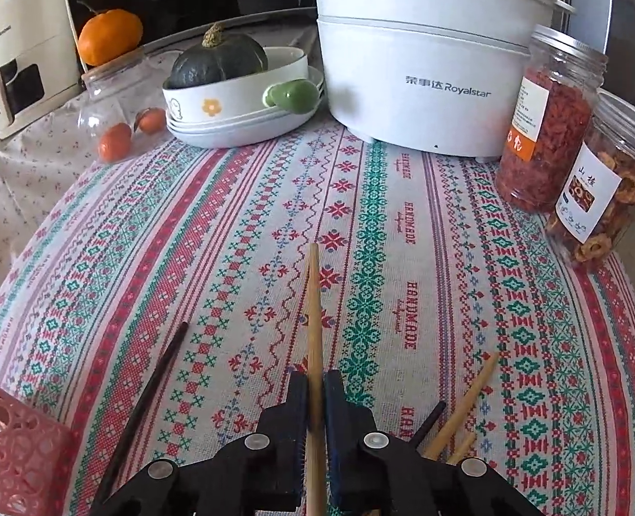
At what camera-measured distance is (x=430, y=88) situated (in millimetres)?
197

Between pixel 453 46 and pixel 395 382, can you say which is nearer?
pixel 395 382

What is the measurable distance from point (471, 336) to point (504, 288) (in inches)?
1.73

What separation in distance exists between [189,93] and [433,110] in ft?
0.653

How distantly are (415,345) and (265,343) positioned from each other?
75 millimetres

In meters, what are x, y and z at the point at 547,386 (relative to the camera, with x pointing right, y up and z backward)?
(0.119, -0.061, -0.120)

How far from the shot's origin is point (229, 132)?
0.846 ft

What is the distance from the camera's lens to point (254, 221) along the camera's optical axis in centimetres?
21.2

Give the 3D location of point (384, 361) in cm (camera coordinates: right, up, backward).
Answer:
(3.2, -4.9, -14.1)

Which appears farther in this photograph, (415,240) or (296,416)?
(415,240)

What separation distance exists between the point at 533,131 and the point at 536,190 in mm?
47

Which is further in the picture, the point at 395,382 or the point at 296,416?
the point at 395,382

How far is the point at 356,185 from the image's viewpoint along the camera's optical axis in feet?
0.759

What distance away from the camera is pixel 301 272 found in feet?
0.591

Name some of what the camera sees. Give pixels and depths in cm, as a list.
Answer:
- white electric pot (418, 69): 19.0 cm
- single wooden chopstick (314, 299): 14.9 cm
- dark squash (217, 61): 23.8 cm
- striped tablecloth (224, 227): 21.1 cm

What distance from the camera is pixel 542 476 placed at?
9.0 cm

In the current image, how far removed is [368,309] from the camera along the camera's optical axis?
0.161 meters

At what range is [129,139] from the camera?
1.039 feet
